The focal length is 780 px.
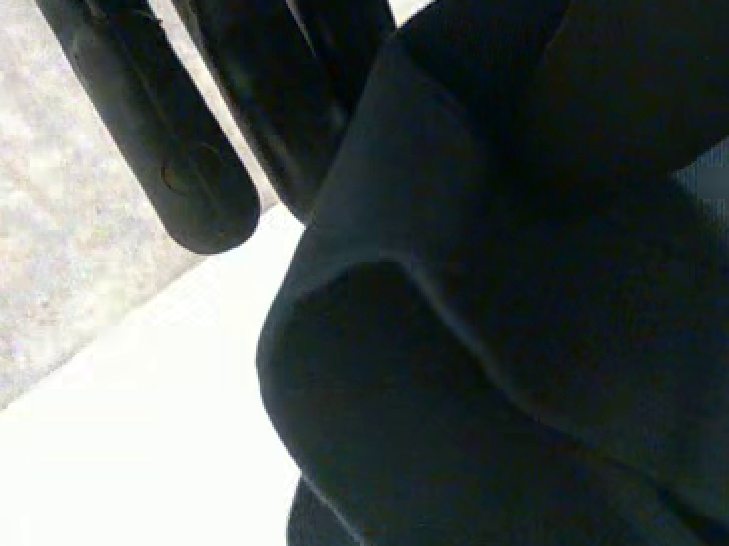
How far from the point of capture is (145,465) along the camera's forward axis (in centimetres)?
46.2

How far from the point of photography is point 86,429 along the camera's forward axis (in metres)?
0.540

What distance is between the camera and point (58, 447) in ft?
1.769

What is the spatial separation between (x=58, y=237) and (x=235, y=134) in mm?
173

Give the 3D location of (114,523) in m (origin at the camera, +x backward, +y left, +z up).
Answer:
(-0.430, 0.133, -0.133)

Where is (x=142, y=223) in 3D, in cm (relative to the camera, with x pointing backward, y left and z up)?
(-67.2, 18.8, 4.3)

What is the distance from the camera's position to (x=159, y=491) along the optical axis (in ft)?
1.422

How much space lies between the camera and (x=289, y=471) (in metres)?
0.392

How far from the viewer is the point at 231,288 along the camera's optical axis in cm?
61.8

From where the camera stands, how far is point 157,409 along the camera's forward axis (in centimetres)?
51.3

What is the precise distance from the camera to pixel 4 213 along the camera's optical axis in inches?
24.29

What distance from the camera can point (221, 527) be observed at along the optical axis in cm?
38.2

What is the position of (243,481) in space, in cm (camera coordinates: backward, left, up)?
(-40.5, 6.1, -10.6)
